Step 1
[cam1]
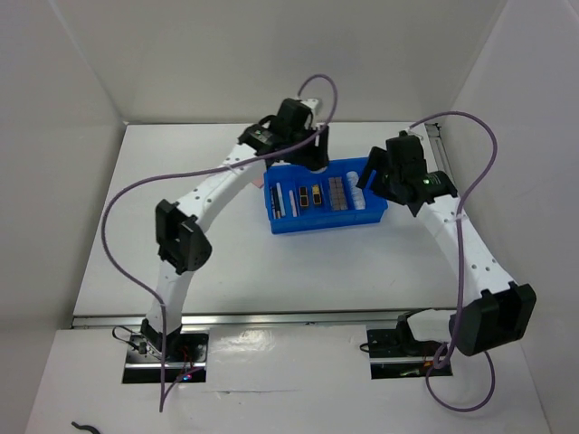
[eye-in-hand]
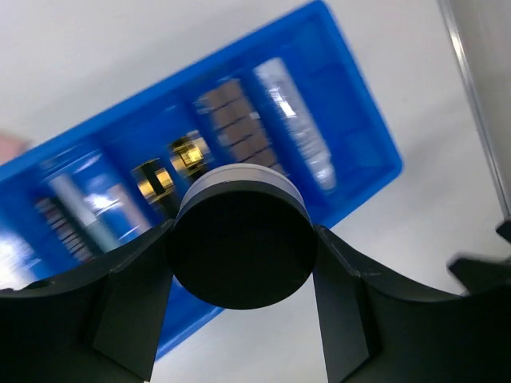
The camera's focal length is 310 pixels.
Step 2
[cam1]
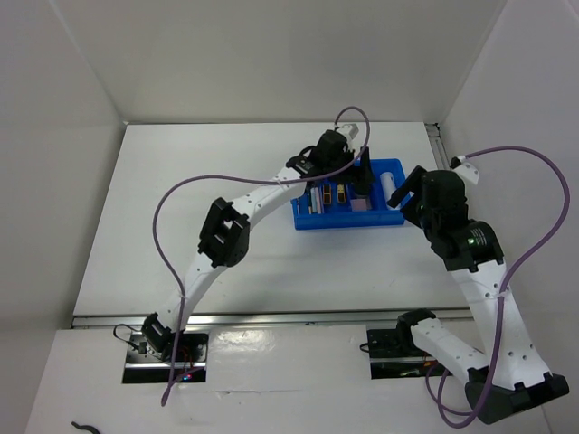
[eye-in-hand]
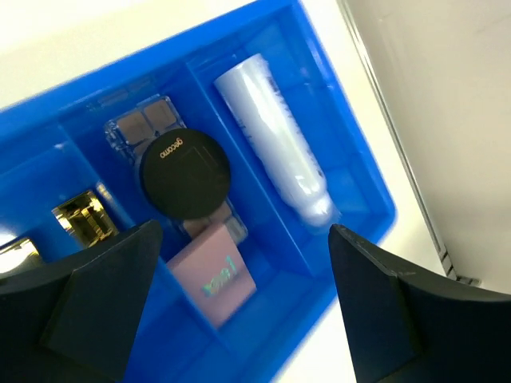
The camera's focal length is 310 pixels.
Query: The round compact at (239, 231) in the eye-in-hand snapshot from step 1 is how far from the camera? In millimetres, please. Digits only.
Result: 124
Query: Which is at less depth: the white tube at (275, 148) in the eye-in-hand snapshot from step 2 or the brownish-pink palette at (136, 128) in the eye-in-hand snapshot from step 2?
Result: brownish-pink palette
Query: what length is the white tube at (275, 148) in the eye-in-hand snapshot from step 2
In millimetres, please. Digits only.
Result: 152
